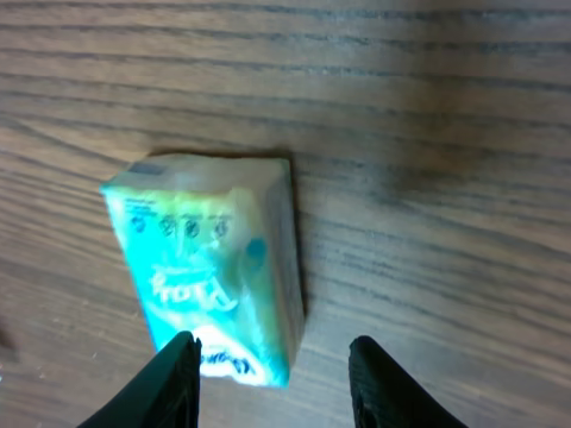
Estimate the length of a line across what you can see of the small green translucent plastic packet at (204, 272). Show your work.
Physical span ≈ 7.2 cm
Edge pixels: (193, 154), (214, 376)
Span in pixels = √((214 − 193)² + (376 − 154)²) = 223 px
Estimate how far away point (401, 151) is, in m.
0.106
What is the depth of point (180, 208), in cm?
10.1
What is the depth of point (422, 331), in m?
0.134
